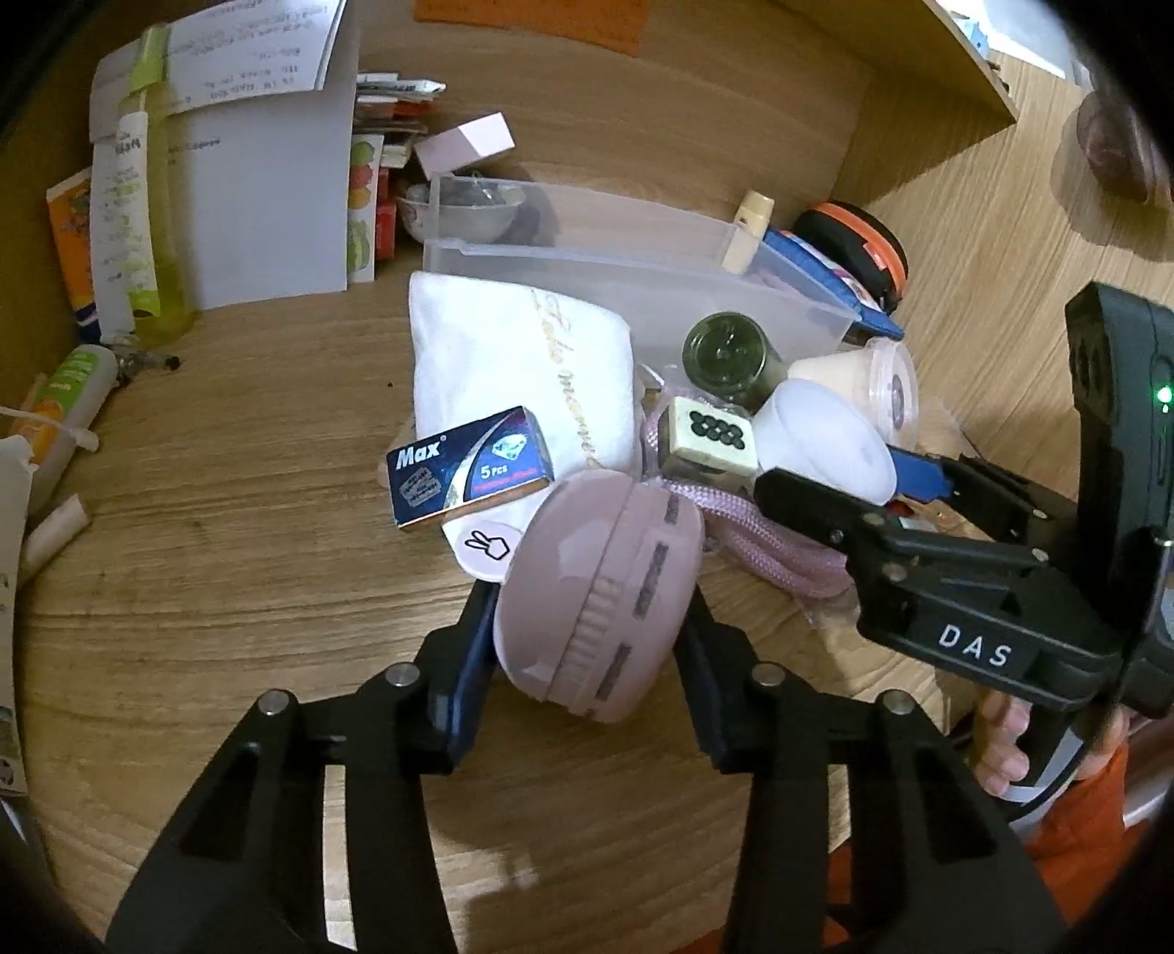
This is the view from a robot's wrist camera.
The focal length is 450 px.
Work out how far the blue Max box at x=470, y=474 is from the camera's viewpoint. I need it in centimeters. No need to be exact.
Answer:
13
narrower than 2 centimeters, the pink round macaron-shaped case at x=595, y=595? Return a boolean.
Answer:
False
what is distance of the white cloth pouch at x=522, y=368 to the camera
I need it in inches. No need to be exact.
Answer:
6
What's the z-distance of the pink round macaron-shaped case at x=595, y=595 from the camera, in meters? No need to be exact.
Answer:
0.09
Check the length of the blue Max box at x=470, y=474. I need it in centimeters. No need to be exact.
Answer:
5
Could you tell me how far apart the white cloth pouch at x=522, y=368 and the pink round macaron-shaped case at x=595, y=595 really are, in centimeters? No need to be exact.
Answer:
9
